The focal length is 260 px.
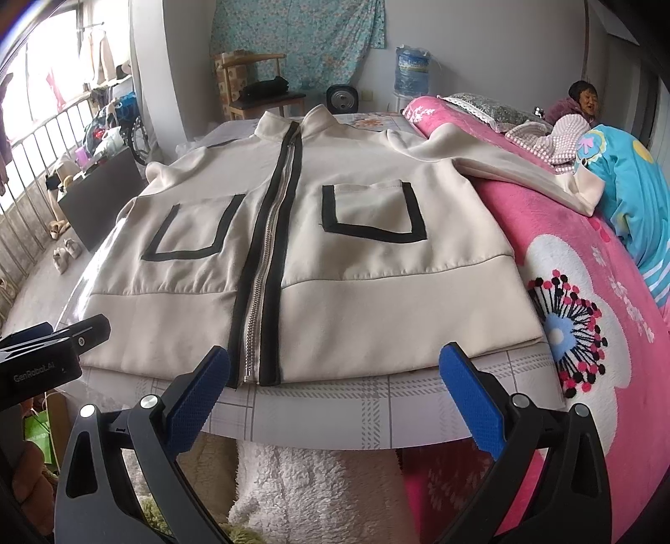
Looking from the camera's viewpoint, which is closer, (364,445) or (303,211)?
(364,445)

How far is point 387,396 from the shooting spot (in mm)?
171

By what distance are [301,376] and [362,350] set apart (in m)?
0.05

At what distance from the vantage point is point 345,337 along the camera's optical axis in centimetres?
19.4

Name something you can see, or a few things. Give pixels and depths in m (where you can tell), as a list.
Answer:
- white fluffy fabric [301, 480]: 0.143 m
- pink flowered blanket [586, 318]
- blue quilt [627, 200]
- person [579, 104]
- black-trimmed patch pocket [372, 212]: 0.287 m

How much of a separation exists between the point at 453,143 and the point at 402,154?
0.10 meters

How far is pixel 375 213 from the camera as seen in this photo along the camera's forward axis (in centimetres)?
28.7

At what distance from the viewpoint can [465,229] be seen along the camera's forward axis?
0.25m

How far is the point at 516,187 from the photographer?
0.998 feet

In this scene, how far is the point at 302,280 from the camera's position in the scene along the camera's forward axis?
22.5cm

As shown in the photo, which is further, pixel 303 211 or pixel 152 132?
pixel 152 132

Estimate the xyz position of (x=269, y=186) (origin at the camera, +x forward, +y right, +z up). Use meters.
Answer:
(0.352, -0.092, 0.133)

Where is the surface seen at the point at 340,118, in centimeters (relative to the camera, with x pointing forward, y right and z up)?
(62.1, 2.2, 44.3)

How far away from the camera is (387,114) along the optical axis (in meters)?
0.63

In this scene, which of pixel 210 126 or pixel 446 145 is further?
pixel 210 126

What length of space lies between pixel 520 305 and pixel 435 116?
2.023ft

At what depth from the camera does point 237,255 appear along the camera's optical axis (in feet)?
0.83

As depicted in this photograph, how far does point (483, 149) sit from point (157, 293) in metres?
0.56
